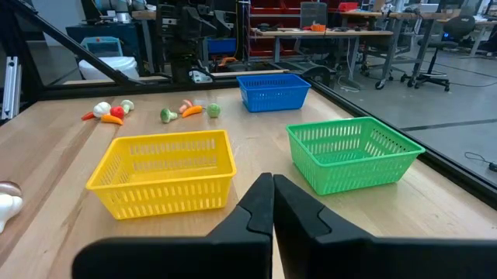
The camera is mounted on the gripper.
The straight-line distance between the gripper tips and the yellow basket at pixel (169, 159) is 27.9 centimetres.
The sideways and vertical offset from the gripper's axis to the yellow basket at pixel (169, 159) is 12.5 centimetres left and 9.4 centimetres down.
